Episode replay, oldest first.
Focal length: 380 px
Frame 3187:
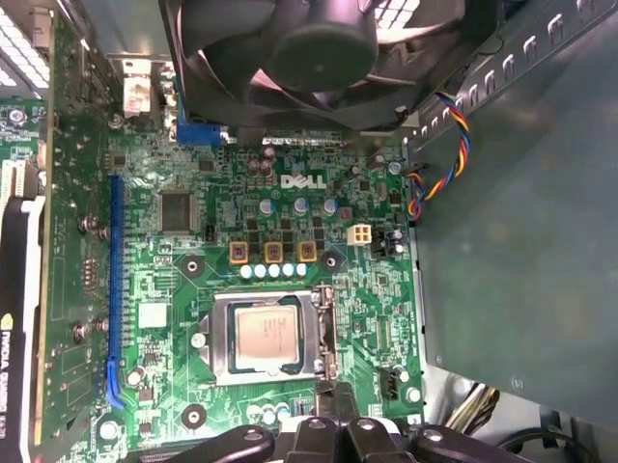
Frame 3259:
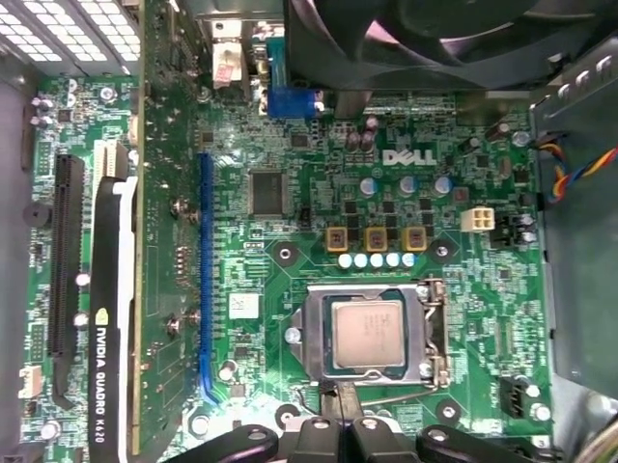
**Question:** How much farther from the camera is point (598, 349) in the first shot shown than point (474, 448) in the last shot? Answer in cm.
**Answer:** 3.4

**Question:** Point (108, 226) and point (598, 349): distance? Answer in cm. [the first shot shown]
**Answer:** 20.2

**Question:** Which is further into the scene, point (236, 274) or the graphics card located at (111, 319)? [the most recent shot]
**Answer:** point (236, 274)

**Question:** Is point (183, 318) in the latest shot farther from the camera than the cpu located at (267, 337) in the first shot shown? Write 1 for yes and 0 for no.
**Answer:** 0

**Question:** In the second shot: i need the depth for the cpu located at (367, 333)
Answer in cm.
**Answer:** 17.5

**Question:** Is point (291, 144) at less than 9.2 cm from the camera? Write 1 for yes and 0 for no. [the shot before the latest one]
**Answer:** 0

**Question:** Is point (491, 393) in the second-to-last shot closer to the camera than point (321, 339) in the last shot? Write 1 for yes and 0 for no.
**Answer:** 0

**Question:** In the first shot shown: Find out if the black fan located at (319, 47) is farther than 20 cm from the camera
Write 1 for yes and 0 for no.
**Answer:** 0

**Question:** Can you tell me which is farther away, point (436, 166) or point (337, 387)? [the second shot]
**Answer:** point (436, 166)

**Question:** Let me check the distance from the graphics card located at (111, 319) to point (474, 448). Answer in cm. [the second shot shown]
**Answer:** 10.0

